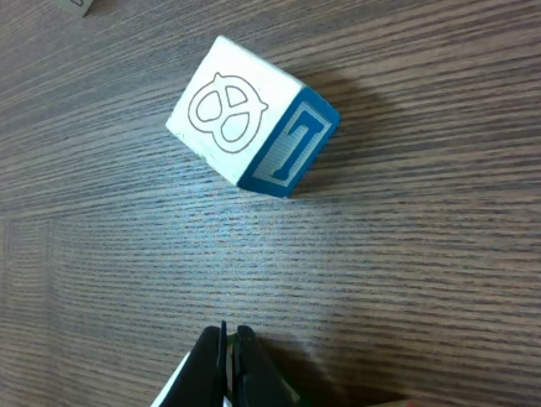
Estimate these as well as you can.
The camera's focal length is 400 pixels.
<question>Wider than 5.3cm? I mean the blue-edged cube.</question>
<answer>No</answer>
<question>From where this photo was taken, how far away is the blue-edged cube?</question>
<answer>9.7cm</answer>
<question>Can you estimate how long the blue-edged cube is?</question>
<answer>4.2cm</answer>
